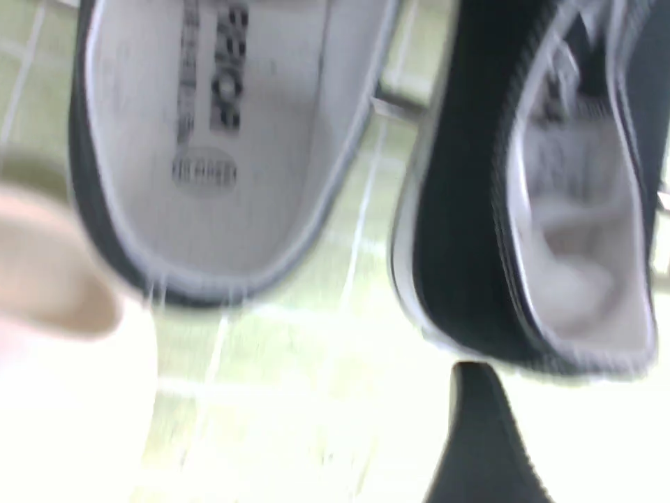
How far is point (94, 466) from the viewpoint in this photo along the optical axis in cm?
23.9

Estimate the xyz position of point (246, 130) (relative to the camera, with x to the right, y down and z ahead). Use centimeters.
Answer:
(-2.5, -3.4, 18.2)

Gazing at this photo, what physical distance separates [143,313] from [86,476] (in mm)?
68

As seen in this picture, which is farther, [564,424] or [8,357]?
[564,424]

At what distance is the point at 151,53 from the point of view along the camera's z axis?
171mm

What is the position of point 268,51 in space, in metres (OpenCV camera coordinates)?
(-0.019, -0.058, 0.185)

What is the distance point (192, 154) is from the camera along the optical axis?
6.91 inches

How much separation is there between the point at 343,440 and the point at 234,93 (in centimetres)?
17.9

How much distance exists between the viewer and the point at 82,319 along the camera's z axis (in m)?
0.23

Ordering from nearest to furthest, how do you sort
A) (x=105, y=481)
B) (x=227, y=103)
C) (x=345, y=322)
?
(x=227, y=103), (x=105, y=481), (x=345, y=322)

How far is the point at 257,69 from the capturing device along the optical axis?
0.18m

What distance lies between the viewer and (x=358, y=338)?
297 mm

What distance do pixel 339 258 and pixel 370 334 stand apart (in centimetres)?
3.9

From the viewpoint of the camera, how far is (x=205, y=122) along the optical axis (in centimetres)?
17.8

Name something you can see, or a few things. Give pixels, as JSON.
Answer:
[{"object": "black sneakers", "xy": [556, 210]}]

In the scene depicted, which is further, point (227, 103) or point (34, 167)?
point (34, 167)

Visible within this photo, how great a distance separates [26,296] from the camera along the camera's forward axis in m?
0.22

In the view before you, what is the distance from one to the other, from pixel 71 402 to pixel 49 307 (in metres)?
0.03
